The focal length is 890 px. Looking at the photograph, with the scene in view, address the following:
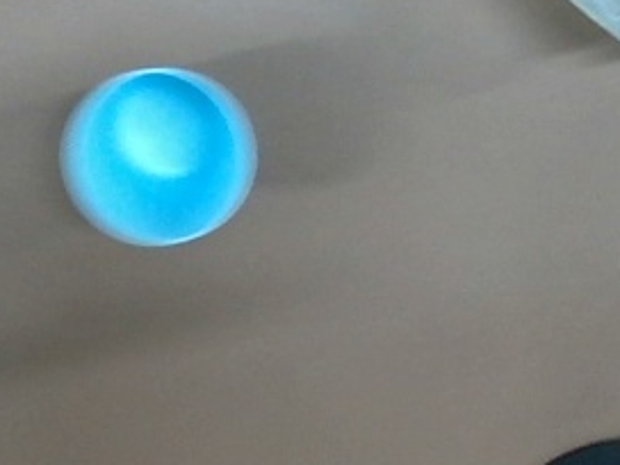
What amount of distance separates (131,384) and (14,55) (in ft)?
0.622

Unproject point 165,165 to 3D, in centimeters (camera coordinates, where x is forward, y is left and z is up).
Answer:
(42.1, 7.0, 3.2)

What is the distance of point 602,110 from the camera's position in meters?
0.480

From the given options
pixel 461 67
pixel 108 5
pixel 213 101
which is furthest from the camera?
pixel 461 67

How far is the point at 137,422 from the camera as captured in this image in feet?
1.646

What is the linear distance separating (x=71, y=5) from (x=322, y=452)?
28.6cm

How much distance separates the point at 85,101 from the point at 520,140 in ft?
0.747

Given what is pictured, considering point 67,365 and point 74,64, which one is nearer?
point 74,64

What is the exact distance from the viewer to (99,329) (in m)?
0.484

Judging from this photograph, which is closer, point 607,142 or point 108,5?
point 108,5

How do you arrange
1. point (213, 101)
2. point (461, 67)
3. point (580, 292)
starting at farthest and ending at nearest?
point (580, 292) → point (461, 67) → point (213, 101)

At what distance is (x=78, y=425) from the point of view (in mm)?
498

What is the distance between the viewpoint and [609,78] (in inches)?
18.72

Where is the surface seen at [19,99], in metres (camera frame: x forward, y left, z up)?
(0.445, 0.149, 0.068)

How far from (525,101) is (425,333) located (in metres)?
0.137

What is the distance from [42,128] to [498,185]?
0.795 feet

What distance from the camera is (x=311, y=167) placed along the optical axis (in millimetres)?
472

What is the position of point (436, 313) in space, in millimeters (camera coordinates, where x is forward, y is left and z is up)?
(503, -70, -46)

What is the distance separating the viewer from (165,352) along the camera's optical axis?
0.491 meters

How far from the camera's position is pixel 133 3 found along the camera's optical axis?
0.440 metres

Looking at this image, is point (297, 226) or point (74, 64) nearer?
point (74, 64)

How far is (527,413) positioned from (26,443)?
29.6cm

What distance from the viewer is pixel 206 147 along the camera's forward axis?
41.2 centimetres
